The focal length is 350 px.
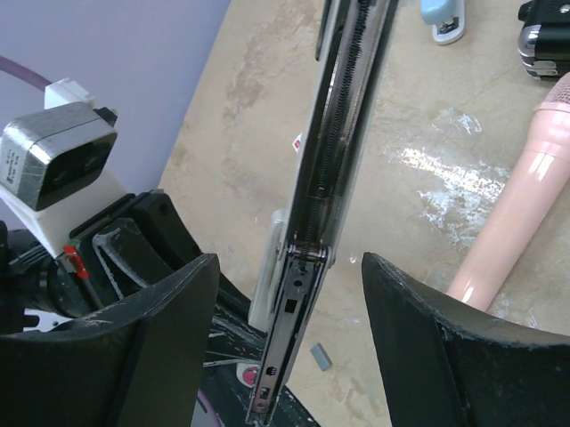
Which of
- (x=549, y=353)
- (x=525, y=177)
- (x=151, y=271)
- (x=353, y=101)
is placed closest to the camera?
(x=549, y=353)

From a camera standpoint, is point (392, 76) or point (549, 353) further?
point (392, 76)

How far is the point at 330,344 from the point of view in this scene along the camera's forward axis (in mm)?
383

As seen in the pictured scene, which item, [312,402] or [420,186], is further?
[312,402]

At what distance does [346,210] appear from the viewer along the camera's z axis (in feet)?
0.480

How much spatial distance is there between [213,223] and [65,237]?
1.219ft

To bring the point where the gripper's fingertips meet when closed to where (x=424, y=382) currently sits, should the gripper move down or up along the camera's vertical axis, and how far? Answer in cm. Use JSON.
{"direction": "down", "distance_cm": 2.0}

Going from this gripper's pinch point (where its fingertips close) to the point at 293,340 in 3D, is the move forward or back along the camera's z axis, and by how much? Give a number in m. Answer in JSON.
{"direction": "forward", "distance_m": 0.030}

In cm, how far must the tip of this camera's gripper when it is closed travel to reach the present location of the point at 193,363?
5.5

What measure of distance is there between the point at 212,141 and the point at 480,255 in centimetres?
44.5

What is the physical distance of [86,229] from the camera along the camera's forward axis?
184mm

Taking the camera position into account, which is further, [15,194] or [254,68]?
[254,68]

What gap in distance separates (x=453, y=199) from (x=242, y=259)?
28.8 cm

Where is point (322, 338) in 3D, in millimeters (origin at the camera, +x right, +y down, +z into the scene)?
(34, 133, 390)

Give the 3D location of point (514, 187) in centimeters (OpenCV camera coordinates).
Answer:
(16.8, -2.4, 26.3)

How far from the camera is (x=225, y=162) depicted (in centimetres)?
55.0

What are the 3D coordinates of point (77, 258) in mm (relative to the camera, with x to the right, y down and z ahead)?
(-107, 20, 172)

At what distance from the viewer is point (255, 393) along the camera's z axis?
202 millimetres

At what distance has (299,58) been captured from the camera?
47.7 cm

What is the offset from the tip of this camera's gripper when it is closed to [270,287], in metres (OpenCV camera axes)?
(-0.010, 0.017, 0.028)

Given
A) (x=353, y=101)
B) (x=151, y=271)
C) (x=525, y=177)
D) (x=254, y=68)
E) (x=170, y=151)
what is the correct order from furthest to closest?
(x=170, y=151) → (x=254, y=68) → (x=525, y=177) → (x=151, y=271) → (x=353, y=101)

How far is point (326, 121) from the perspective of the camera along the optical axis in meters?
0.130

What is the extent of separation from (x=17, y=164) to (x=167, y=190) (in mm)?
520

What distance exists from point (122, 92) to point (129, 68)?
4.1 cm

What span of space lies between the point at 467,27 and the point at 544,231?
0.681 ft

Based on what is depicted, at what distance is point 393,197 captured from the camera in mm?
360

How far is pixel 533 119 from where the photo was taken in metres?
0.260
